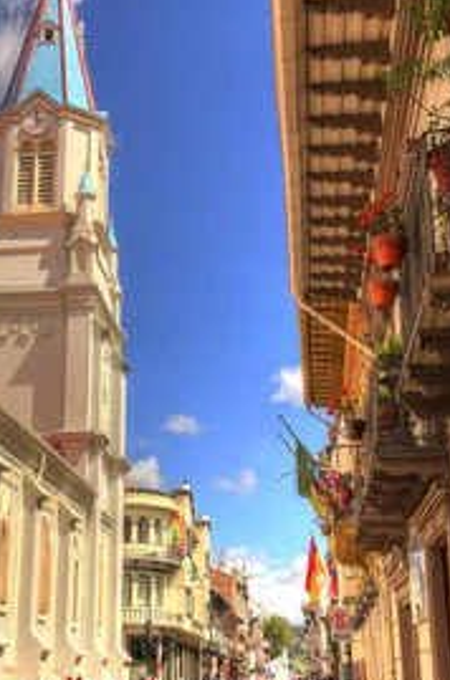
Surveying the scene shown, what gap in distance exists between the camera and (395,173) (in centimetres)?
1227

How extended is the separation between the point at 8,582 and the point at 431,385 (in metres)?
26.0

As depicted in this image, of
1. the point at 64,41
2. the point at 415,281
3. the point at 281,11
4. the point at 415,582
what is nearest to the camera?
the point at 415,281

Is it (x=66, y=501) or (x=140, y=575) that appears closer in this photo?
(x=66, y=501)

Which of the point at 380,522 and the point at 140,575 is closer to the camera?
the point at 380,522

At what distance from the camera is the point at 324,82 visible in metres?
11.8

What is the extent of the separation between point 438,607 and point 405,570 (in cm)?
316

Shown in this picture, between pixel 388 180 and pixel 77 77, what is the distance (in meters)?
33.8

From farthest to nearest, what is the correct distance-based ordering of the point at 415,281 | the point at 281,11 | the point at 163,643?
the point at 163,643, the point at 281,11, the point at 415,281

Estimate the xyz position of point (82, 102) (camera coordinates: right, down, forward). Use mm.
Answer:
(-6080, -10146, 43741)

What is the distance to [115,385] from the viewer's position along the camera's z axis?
45.7 metres

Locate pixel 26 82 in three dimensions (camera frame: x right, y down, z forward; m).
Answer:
(-8.49, -11.06, 43.69)

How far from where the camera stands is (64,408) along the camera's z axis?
39.9 meters

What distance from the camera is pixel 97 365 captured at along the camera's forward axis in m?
41.6

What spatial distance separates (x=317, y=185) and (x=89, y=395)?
26.9 metres

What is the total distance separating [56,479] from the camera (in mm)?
36435

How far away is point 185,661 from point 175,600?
330 inches

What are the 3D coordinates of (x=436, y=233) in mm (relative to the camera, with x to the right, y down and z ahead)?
(1273, -652, 6498)

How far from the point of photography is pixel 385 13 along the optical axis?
10404mm

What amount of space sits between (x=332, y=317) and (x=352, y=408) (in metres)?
4.92

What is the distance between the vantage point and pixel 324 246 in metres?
17.0

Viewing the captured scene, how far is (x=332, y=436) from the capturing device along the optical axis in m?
31.6
